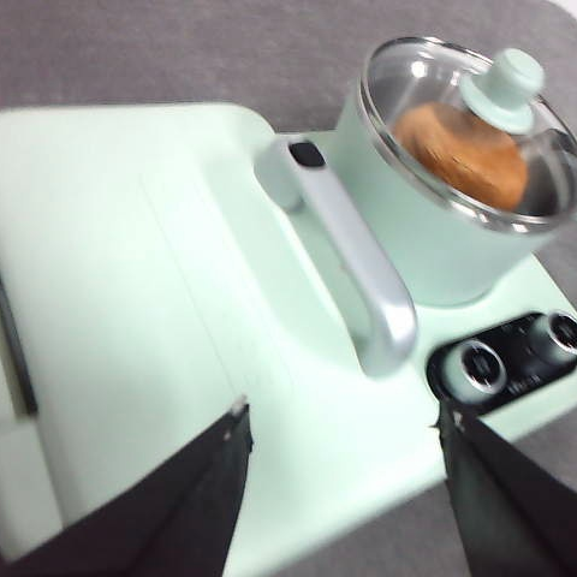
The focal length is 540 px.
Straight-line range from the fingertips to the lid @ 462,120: 25.2cm.
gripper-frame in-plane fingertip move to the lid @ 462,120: Right by 6.8cm, up by 5.1cm.
